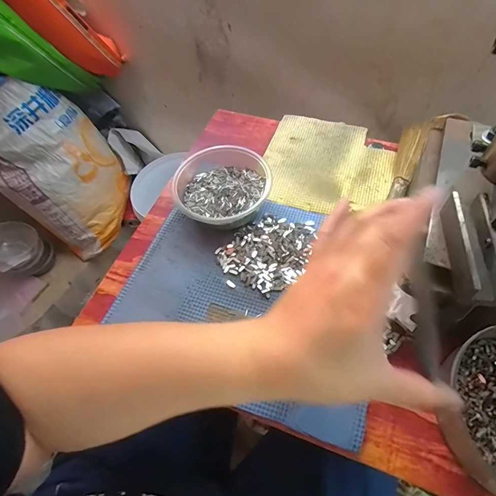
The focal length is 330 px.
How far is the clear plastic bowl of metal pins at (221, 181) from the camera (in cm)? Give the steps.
Edges: (171, 186), (271, 185)
Real size: about 12.0 cm
Size in the image = sqrt((271 - 171)^2 + (186 - 185)^2) = 100 px
Depth = focal length * real size / size in the image = 330 * 12.0 / 100 = 39.6 cm
